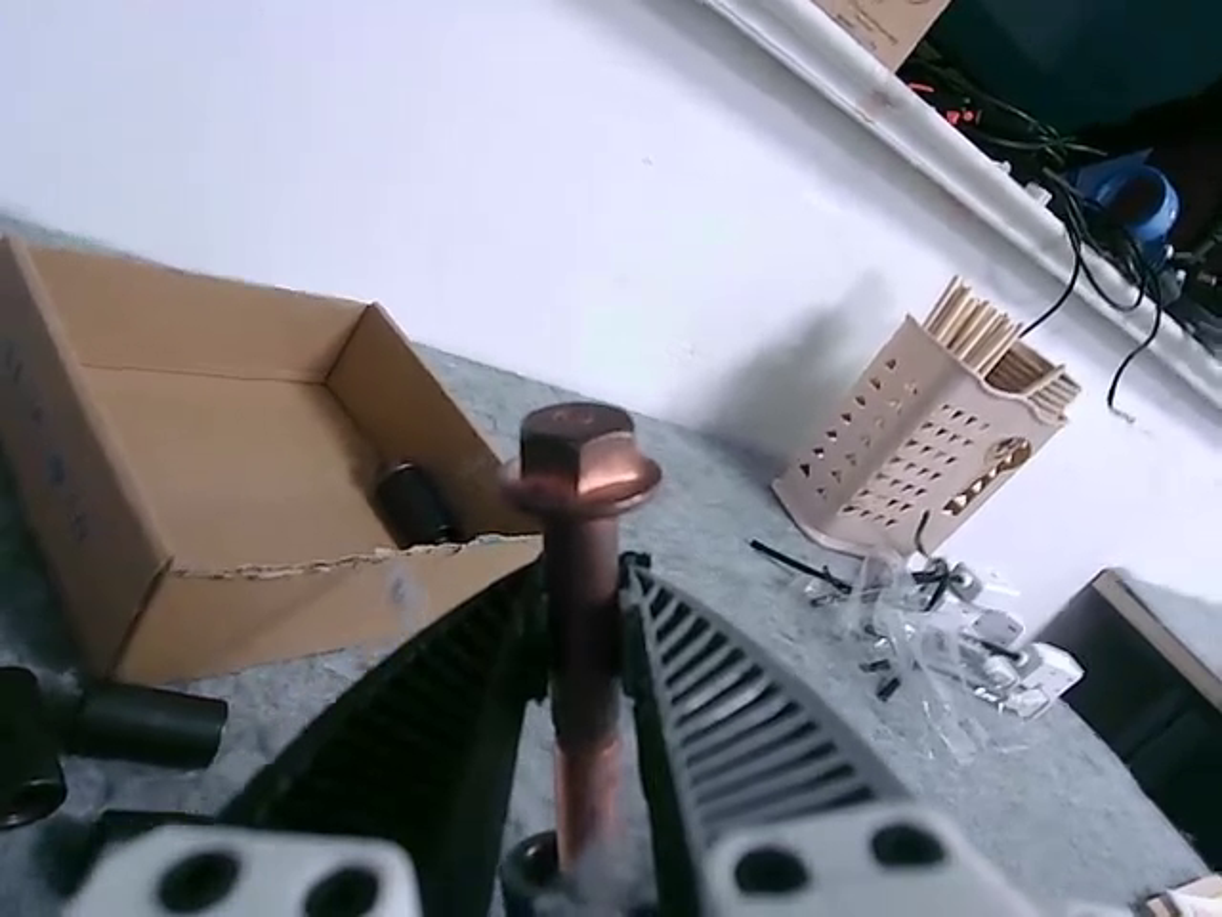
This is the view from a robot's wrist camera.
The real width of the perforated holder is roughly 0.154 m.
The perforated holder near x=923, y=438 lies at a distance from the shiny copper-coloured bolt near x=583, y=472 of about 0.499 m.
